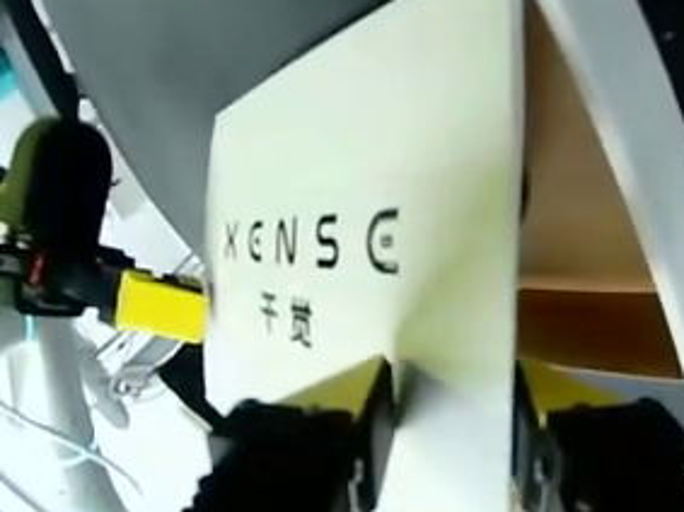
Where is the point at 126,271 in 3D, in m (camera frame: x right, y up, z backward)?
(-0.097, -0.010, -0.215)

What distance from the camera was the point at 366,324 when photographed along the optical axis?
0.133 meters

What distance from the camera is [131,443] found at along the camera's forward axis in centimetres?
296.9

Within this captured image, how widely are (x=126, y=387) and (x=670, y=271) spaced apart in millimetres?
1860

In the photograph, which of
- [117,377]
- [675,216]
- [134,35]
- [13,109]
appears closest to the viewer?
[675,216]

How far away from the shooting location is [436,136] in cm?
10.9

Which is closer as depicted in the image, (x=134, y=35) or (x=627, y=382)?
(x=627, y=382)

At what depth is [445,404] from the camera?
10.9cm

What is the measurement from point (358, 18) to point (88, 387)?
164.0 centimetres

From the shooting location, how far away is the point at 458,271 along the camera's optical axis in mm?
105

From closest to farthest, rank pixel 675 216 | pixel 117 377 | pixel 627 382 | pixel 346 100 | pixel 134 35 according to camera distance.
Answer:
pixel 675 216 < pixel 346 100 < pixel 627 382 < pixel 134 35 < pixel 117 377

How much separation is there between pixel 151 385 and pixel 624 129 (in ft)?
6.414

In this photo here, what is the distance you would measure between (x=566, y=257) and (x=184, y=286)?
171mm

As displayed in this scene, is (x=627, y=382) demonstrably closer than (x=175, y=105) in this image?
Yes

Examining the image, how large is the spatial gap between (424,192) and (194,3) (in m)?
0.232

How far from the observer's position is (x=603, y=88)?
9.3 centimetres

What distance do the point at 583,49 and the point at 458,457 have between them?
9.3 centimetres

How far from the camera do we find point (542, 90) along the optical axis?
141 mm

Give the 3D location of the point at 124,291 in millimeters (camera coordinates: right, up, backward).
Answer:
(-97, -18, -211)

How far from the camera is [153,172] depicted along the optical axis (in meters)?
0.625

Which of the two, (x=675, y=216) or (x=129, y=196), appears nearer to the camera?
(x=675, y=216)

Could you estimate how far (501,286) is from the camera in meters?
0.097

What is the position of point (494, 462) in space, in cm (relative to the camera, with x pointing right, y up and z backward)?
(3.0, -4.5, -9.7)
